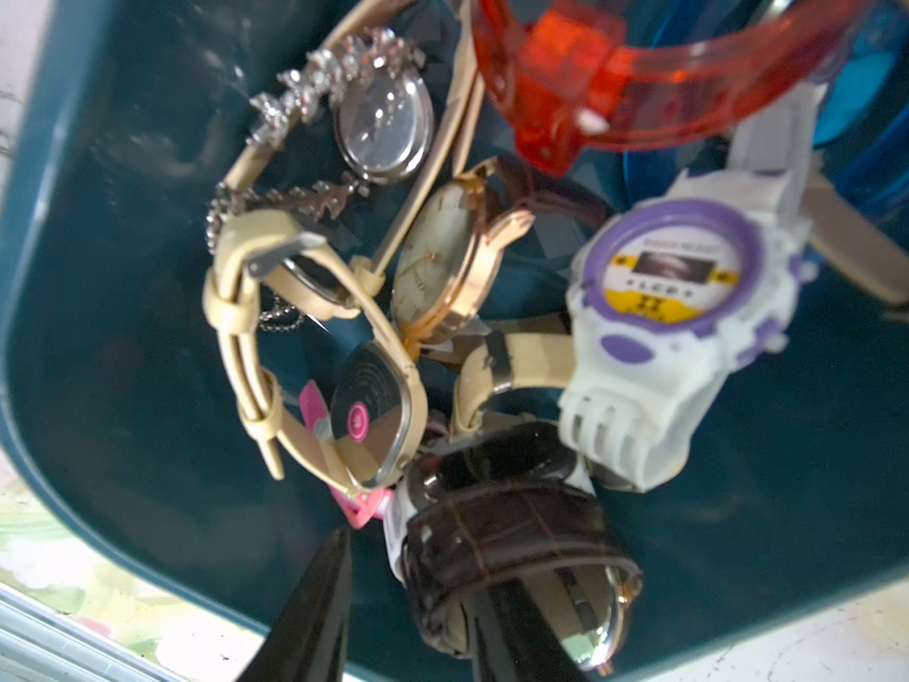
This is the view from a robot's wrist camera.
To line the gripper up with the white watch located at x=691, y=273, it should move 4.8 cm to the right and 6.8 cm up.
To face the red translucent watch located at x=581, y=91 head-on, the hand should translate 2.4 cm to the right and 9.2 cm up.
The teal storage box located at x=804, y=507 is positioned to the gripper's right.
